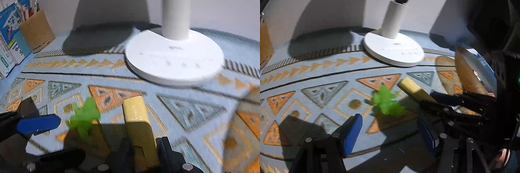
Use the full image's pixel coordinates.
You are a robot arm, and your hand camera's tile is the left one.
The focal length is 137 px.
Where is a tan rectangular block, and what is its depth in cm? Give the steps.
Location: (139, 126)
Endpoints: (128, 136), (152, 131)
Size in pixels = √((152 - 128)² + (136 - 131)²) = 25 px
Actual size ≈ 2.3 cm
Distance from the camera = focal length · actual size / size in pixels = 137 · 2.3 / 25 = 12.6 cm
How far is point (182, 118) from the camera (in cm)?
14.1
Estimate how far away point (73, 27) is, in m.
0.32
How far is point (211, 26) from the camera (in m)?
0.23
